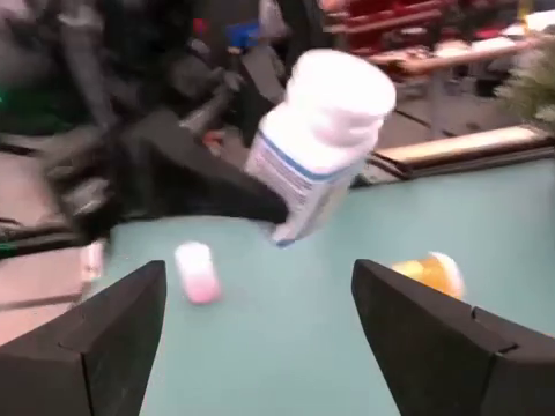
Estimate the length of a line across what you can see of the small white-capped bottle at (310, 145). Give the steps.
Real size ≈ 4.7 cm
Edges: (264, 117), (356, 173)
Apparent size = √((356 − 264)² + (173 − 117)²) = 108 px
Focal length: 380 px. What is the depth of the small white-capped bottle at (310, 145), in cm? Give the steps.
Depth = focal length × real size / apparent size = 380 × 4.7 / 108 = 16.5 cm
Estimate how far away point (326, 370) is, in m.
0.299
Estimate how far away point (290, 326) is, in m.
0.348
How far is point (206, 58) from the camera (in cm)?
22.1
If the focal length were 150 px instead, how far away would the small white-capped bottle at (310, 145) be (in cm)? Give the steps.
Depth = focal length × real size / apparent size = 150 × 4.7 / 108 = 6.5 cm
